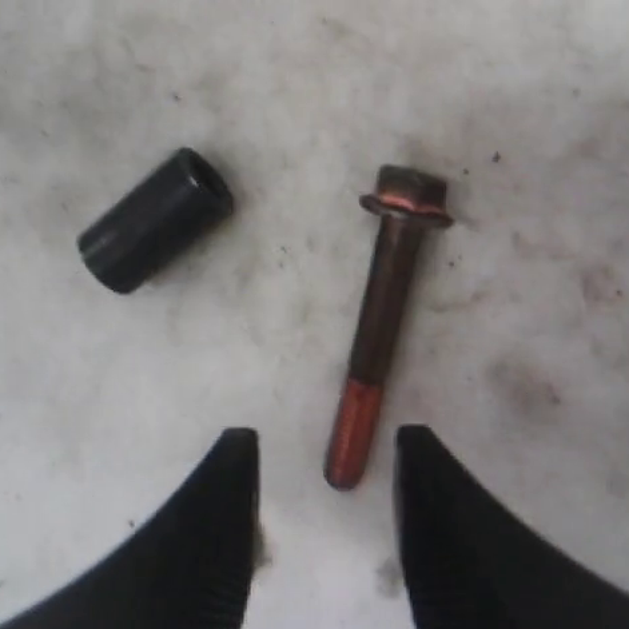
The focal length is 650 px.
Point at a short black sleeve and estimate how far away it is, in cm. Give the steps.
Pixel: (155, 221)
Edge pixels: (95, 276), (216, 171)
Size in pixels = sqrt((216 - 95)^2 + (276 - 171)^2) = 160 px
Real size: about 3.7 cm
Depth = focal length * real size / size in pixels = 650 * 3.7 / 160 = 15.0 cm
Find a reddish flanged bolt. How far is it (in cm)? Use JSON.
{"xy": [383, 322], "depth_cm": 14.3}
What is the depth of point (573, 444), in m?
0.15
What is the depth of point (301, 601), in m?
0.17
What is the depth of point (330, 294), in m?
0.15
